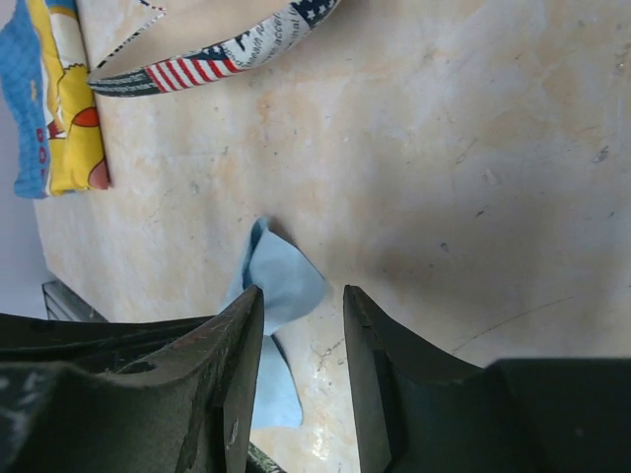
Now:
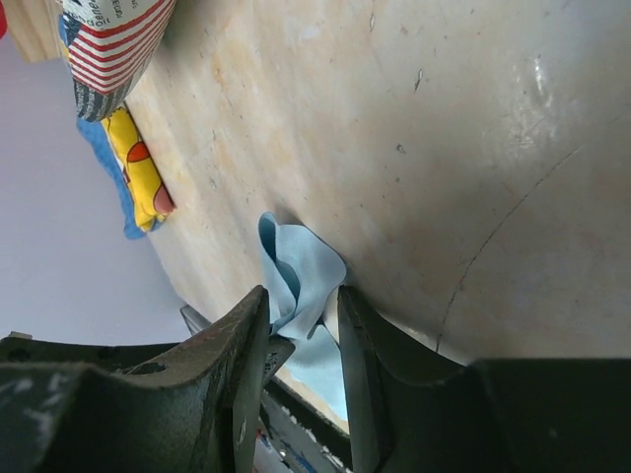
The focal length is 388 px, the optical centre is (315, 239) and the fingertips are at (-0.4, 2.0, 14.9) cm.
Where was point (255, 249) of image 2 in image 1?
[223, 263]
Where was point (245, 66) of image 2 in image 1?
[307, 120]
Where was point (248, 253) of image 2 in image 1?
[210, 263]
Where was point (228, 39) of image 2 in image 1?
[296, 92]
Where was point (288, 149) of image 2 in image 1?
[322, 201]
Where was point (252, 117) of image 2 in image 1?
[291, 160]
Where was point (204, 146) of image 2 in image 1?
[203, 153]
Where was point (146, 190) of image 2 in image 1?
[85, 159]
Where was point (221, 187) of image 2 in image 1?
[206, 195]
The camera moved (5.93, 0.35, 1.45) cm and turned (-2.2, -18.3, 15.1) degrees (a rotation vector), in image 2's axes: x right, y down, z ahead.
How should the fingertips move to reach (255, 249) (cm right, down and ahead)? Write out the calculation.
Match in image 1: (223, 263)
Lens distortion: small
With the camera's turn undone = (223, 263) rotated by (2.2, 18.3, -15.1) degrees = (355, 254)
Parallax in x = 355 - 255 = 100 px
Pixels from centre = 355 - 315 = 40 px
Depth = (focal length * move right - pixels from centre * move ahead) / parallax = (388 * 5.93 - 40 * 1.45) / 100 = (2300.84 - 58) / 100 = 2242.84 / 100 = 22.4 cm
Right of the camera = (x - centre x) * depth / focal length = (255 - 315) * 22.4 / 388 = -3.5 cm
Down from the camera = (y - centre y) * depth / focal length = (249 - 239) * 22.4 / 388 = 0.6 cm
From the fingertips = (right, down, depth) - fingertips = (-3.5, 0.6, 22.4) - (-0.4, 2.0, 14.9) = (-3.1, -1.4, 7.5) cm
Between the fingers? no
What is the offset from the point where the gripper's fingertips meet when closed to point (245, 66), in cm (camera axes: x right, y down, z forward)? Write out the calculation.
Match in image 1: (307, 120)
Lens distortion: small
With the camera's turn undone = (307, 120) rotated by (2.2, 18.3, -15.1) degrees = (399, 89)
Parallax in x = 399 - 245 = 154 px
Pixels from centre = 399 - 315 = 84 px
Depth = (focal length * move right - pixels from centre * move ahead) / parallax = (388 * 5.93 - 84 * 1.45) / 154 = (2300.84 - 121.8) / 154 = 2179.04 / 154 = 14.1 cm
Right of the camera = (x - centre x) * depth / focal length = (245 - 315) * 14.1 / 388 = -2.5 cm
Down from the camera = (y - centre y) * depth / focal length = (66 - 239) * 14.1 / 388 = -6.3 cm
From the fingertips = (right, down, depth) - fingertips = (-2.5, -6.3, 14.1) - (-0.4, 2.0, 14.9) = (-2.1, -8.3, -0.8) cm
Between the fingers? no
